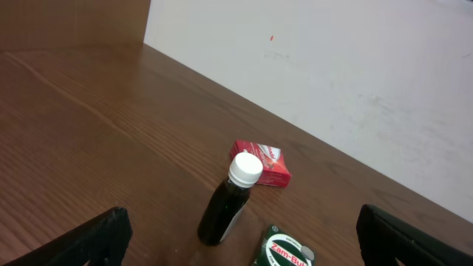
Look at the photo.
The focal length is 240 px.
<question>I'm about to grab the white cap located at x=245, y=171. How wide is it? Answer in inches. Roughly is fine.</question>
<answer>about 1 inch</answer>
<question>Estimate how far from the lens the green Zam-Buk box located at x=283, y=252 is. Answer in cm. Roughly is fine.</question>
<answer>about 26 centimeters</answer>
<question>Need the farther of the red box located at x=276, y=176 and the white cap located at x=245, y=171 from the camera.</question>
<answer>the red box</answer>
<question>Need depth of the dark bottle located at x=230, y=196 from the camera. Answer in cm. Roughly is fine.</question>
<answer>about 23 centimeters</answer>
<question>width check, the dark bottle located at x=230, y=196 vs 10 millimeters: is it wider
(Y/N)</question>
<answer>Y</answer>
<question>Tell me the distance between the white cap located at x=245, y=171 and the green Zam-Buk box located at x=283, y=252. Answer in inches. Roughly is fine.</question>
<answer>about 5 inches</answer>
